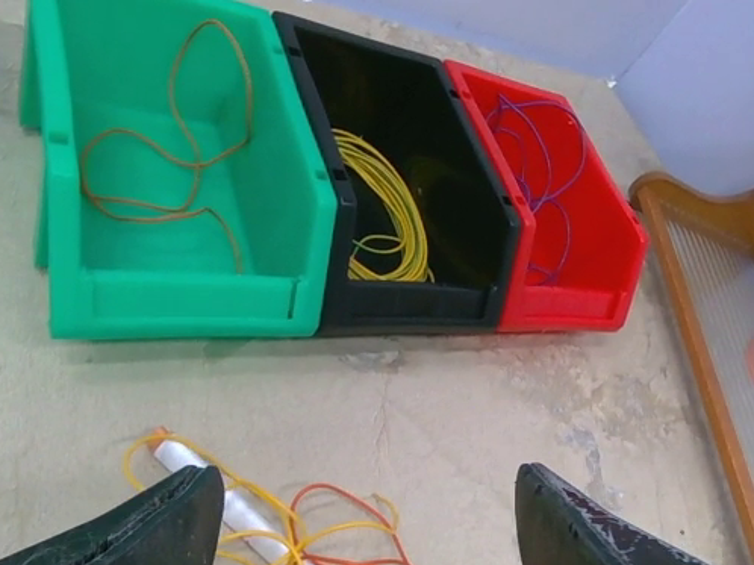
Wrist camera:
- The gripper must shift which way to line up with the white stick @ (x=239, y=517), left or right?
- Left, that's it.
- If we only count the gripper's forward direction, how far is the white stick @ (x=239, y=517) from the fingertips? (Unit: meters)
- Roughly 0.062 m.
